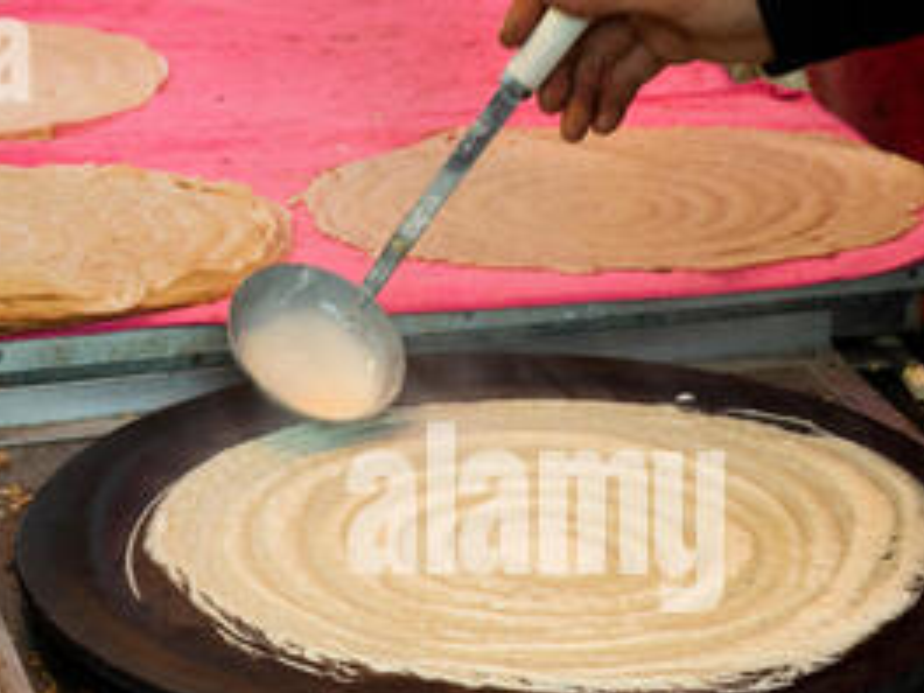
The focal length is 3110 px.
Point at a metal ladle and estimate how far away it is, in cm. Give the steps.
Pixel: (365, 295)
Endpoints: (264, 390), (579, 19)
Apparent size = sqrt((579 - 264)^2 + (390 - 19)^2) = 487 px
True size ≈ 22.7 cm
Distance = focal length * true size / apparent size = 3110 * 22.7 / 487 = 145.0 cm
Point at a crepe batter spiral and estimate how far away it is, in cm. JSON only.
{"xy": [551, 624], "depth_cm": 123.0}
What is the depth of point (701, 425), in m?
1.421
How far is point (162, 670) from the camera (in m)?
1.170
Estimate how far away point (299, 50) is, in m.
2.041
